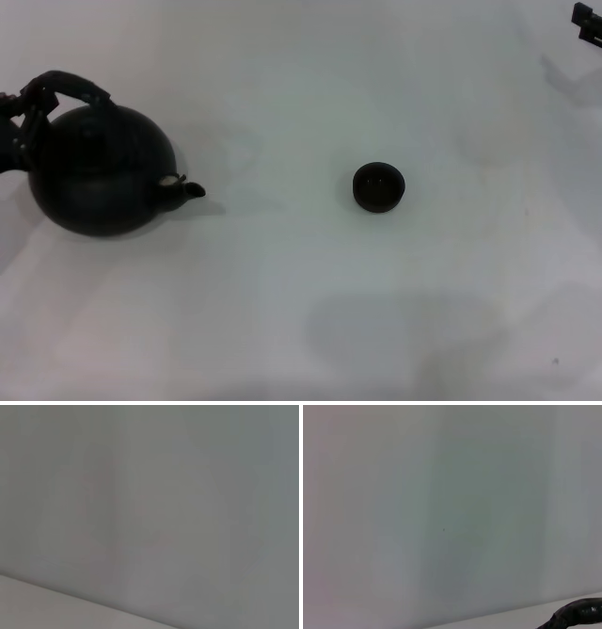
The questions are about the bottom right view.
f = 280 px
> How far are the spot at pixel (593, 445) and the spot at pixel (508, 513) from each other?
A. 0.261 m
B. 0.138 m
A
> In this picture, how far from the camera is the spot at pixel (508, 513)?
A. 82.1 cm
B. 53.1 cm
B
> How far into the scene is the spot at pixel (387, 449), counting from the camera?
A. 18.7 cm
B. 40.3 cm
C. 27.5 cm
B
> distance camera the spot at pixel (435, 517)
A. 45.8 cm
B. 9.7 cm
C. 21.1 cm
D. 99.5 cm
A
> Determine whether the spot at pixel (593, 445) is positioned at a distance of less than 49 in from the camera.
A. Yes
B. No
A
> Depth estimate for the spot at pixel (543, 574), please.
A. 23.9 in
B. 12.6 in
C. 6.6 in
A
